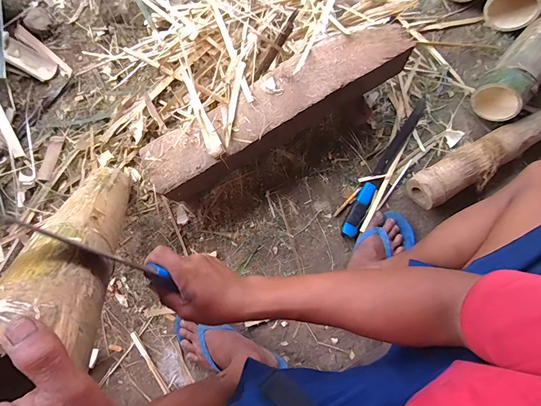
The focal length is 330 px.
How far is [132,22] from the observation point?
844mm

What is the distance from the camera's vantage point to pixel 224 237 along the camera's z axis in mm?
771

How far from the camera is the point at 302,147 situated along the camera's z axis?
80.2cm

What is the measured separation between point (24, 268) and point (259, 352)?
50.0 cm

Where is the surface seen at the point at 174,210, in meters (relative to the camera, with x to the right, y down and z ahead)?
(-0.227, 0.017, 0.769)

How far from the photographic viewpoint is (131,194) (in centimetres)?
77.2

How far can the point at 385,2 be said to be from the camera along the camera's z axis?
0.89 m

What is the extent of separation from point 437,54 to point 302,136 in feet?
1.42

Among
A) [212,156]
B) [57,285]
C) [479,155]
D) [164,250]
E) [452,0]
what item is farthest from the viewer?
[452,0]

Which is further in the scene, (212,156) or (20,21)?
(20,21)

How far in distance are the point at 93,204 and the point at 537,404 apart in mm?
495

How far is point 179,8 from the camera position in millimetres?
793

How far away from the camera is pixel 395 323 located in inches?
14.18

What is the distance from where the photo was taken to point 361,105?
74.4cm

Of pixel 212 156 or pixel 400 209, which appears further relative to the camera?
pixel 400 209

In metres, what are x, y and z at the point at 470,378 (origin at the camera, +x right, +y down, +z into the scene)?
(0.162, 0.143, 0.287)

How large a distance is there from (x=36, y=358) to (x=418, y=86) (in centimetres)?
93.1

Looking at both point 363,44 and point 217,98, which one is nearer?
point 363,44

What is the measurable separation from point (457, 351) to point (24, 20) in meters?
1.17

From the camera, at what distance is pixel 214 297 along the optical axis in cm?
37.2

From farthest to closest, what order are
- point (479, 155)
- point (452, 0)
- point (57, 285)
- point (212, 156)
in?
point (452, 0)
point (479, 155)
point (212, 156)
point (57, 285)

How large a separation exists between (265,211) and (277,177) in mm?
87

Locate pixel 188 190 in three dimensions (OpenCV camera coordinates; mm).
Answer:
(-191, -28, 758)
